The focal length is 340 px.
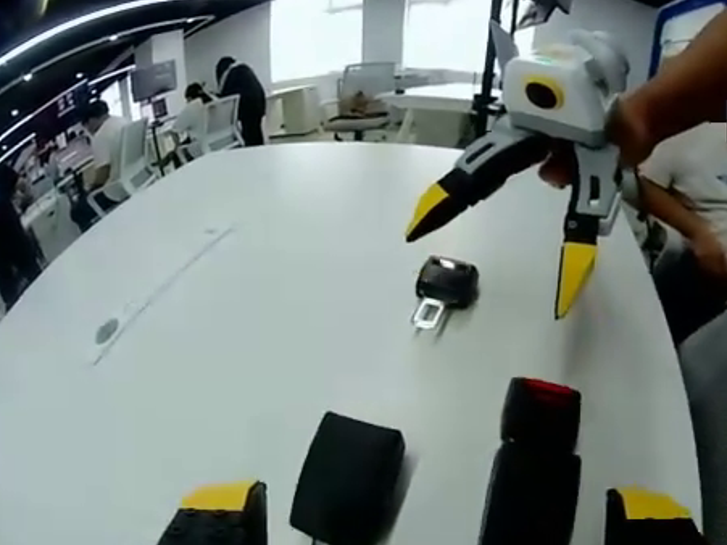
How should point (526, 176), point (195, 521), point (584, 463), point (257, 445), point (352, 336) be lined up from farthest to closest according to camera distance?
point (526, 176)
point (352, 336)
point (257, 445)
point (584, 463)
point (195, 521)

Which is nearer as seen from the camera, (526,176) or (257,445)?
(257,445)

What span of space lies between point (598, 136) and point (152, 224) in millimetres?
701

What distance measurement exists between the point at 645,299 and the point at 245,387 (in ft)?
1.358

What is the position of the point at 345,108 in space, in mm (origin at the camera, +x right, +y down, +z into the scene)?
(-197, -1350, 2589)

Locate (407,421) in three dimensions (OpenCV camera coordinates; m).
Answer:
(0.027, 0.100, 0.212)

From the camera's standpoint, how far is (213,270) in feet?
1.319

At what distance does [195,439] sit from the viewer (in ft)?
0.700

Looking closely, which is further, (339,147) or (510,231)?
(339,147)

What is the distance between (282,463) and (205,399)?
9.3 cm

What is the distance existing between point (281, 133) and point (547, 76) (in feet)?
14.593

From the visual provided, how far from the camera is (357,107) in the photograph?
100.61 inches

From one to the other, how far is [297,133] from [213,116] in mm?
1383

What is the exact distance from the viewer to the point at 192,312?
1.111 ft

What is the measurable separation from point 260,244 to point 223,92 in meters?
3.284

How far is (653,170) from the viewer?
2.257ft

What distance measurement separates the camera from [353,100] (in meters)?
2.544

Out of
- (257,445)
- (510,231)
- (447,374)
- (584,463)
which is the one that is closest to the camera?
(584,463)

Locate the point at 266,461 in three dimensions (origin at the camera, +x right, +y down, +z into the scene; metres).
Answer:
(-0.070, 0.122, 0.197)

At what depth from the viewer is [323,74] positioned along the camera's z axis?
4.386 m

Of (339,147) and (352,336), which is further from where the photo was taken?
(339,147)

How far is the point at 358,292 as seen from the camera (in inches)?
13.02

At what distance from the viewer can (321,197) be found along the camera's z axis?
0.544m
